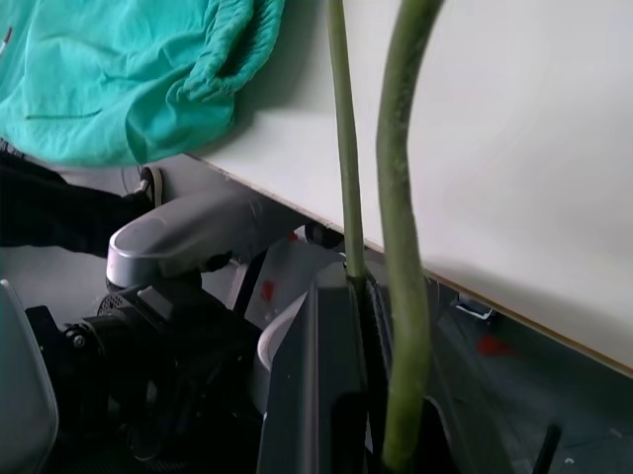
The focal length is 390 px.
In the actual world, pixel 348,348 is how far from pixel 235,197 (cm)? Answer: roughly 41.8 cm
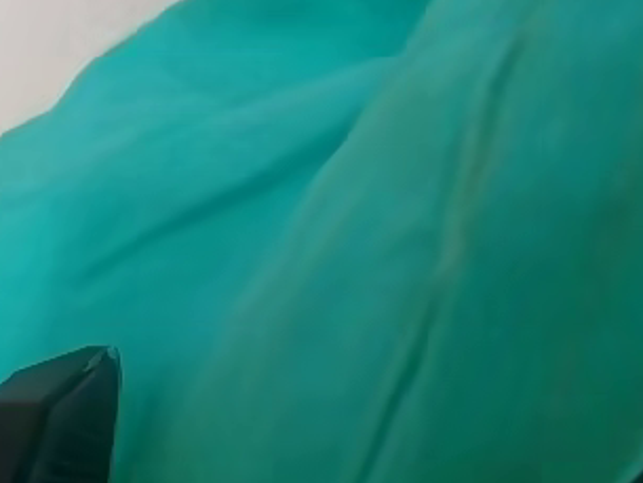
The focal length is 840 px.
In the actual world, pixel 72,230 is how far from pixel 188,448 (cm)? Answer: roughly 5.0 cm
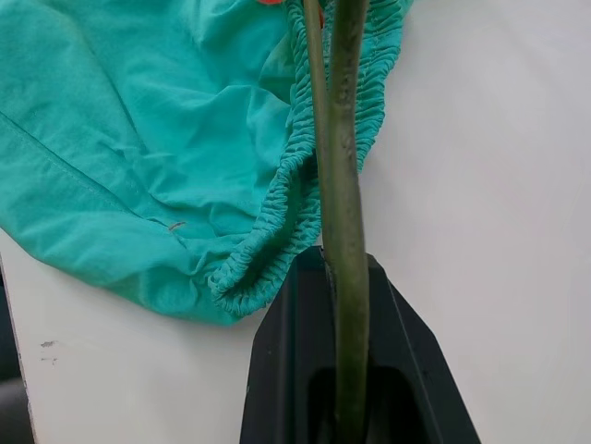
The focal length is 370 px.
In the actual world, pixel 50,174 is how far from pixel 180,31 (cm)? Answer: roughly 8.4 cm
